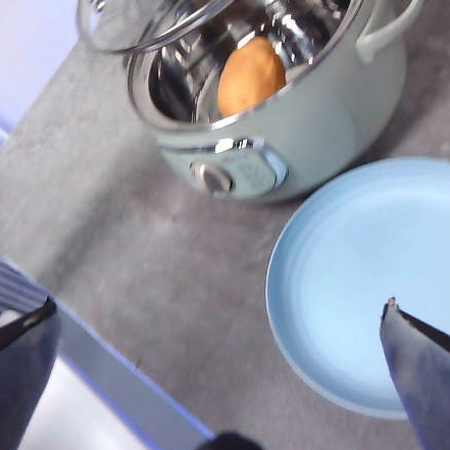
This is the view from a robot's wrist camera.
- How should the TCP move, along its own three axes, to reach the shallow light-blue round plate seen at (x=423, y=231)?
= 163mm right, 65mm down, 229mm forward
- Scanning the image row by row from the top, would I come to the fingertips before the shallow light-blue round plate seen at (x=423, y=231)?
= no
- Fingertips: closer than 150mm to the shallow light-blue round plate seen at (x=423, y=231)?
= no
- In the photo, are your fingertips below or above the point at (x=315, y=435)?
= above
